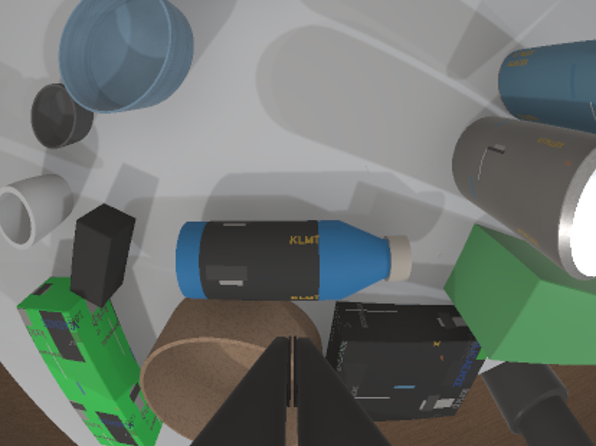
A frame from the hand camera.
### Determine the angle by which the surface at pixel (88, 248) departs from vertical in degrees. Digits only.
90

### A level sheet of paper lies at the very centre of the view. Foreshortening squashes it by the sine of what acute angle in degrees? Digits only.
69

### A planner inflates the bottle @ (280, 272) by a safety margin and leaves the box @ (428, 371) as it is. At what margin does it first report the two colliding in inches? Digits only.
0.9

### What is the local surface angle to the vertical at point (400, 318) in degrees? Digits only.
0

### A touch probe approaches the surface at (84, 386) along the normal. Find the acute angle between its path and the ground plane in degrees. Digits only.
90

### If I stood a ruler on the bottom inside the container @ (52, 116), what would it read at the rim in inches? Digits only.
0.8

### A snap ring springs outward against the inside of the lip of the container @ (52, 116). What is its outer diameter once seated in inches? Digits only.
1.7

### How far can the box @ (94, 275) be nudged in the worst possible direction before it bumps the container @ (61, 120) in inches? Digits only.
2.0

